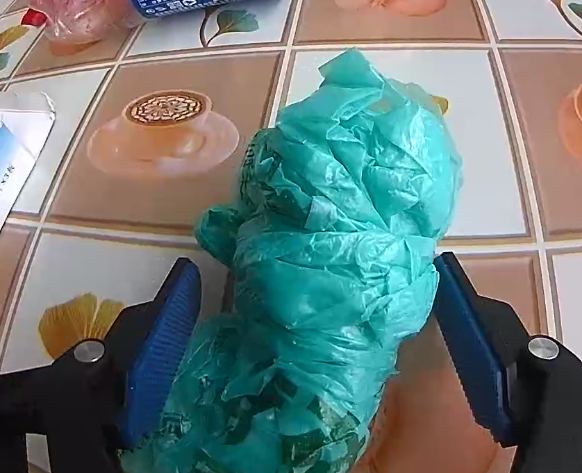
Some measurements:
> Report the depth value at the crumpled green plastic bag seen at column 331, row 246. In millimetres, please.
approx. 85 mm
> Report the depth value at the spot at pixel column 480, row 193. In millimetres, please.
approx. 132 mm
> Report the depth value at the spot at pixel column 362, row 158. In millimetres, please.
approx. 90 mm
> Report the depth value at the spot at pixel column 269, row 455. In millimetres, please.
approx. 79 mm
> Report the depth value at the spot at pixel column 480, row 209. In millimetres, please.
approx. 130 mm
> Report the depth value at the spot at pixel column 329, row 4. In millimetres, please.
approx. 193 mm
> How far does the camera sit from the spot at pixel column 223, row 435? In millimetres, please.
approx. 84 mm
